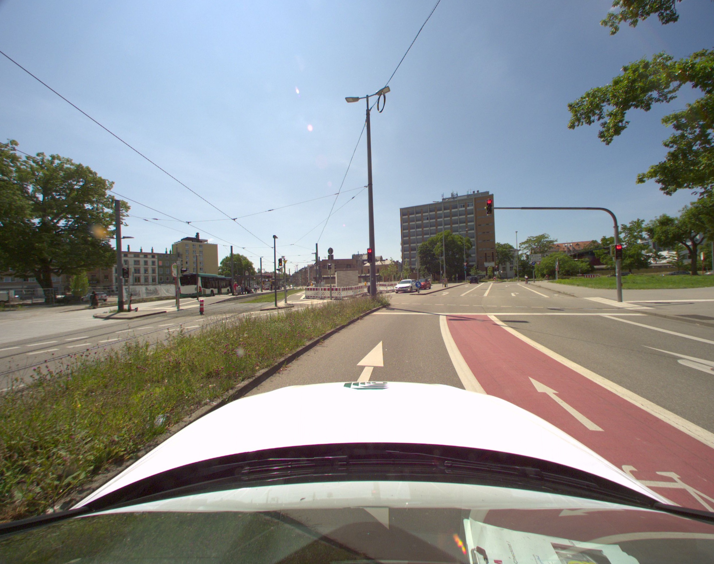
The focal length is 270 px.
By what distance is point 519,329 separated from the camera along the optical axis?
796 centimetres

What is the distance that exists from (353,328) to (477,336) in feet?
11.8

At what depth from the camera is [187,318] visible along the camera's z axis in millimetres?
13597

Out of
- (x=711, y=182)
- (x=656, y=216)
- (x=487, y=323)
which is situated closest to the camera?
(x=487, y=323)

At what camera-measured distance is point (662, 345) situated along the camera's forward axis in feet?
19.0

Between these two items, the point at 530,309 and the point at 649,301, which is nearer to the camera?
the point at 530,309

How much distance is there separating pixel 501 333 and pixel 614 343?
2283mm

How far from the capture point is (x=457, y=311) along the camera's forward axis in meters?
12.4

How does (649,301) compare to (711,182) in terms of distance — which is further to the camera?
(649,301)

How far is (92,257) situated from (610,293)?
6511 centimetres

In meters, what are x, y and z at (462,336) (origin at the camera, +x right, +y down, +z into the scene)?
(2.69, 1.47, 7.11)

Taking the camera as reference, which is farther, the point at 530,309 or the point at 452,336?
the point at 530,309

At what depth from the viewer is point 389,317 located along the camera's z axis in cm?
1065

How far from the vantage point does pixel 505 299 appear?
1790 cm

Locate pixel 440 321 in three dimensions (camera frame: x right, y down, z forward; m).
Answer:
(2.88, 1.46, 9.74)

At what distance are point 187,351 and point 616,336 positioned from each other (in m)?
10.0

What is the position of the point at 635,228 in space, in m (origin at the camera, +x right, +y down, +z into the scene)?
(73.28, -13.77, 71.61)

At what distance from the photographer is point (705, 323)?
26.7 feet

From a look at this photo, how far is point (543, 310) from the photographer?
39.4 feet

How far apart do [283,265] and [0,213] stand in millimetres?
40281

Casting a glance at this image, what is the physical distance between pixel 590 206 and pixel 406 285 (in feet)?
54.9

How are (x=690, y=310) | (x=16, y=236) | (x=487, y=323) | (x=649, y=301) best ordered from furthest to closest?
1. (x=16, y=236)
2. (x=649, y=301)
3. (x=690, y=310)
4. (x=487, y=323)

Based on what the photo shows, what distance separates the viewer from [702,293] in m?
15.8
